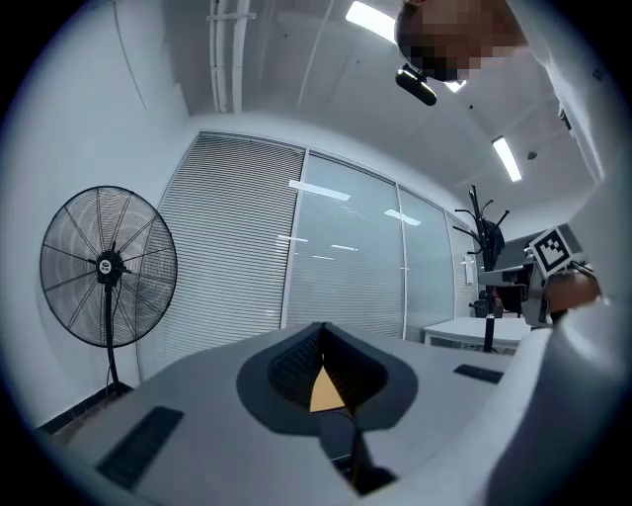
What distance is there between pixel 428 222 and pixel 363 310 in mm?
1444

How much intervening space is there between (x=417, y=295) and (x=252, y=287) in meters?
1.511

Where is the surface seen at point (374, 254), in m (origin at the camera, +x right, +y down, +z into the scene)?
(0.492, 0.028, 1.245)

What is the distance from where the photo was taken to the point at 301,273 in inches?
39.95

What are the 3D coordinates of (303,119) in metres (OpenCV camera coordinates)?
(-0.163, -1.500, 1.357)

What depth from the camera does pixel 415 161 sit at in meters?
1.910

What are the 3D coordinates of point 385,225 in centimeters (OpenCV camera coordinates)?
(65.6, -24.8, 136.2)

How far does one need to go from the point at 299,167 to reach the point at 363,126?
134.4 cm

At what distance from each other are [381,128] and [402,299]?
2.332 meters

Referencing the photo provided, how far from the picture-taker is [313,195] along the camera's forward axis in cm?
117.7

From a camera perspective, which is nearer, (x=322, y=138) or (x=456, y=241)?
(x=322, y=138)

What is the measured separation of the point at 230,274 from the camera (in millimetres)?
874

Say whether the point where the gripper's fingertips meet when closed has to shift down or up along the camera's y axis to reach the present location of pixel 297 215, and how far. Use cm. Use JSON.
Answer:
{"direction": "up", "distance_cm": 31.9}

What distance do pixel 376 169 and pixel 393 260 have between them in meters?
1.044

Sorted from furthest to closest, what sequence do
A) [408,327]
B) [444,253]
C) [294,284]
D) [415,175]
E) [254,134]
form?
[415,175] > [444,253] > [408,327] > [254,134] > [294,284]

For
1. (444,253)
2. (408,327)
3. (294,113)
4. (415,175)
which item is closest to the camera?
(408,327)

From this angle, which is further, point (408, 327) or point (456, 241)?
point (456, 241)

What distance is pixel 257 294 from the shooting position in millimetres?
902

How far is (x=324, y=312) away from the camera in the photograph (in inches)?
39.58

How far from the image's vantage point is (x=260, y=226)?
3.274 ft

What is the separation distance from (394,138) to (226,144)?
2284mm

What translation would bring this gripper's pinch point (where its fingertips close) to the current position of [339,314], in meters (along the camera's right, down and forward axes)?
(0.147, 0.412, 0.926)

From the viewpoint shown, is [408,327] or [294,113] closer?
[408,327]

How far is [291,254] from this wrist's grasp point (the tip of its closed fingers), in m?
0.929

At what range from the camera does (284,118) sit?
4.200 feet

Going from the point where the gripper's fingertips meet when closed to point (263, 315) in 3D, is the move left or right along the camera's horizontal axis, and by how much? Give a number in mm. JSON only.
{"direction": "left", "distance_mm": 361}

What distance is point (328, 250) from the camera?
1115 millimetres
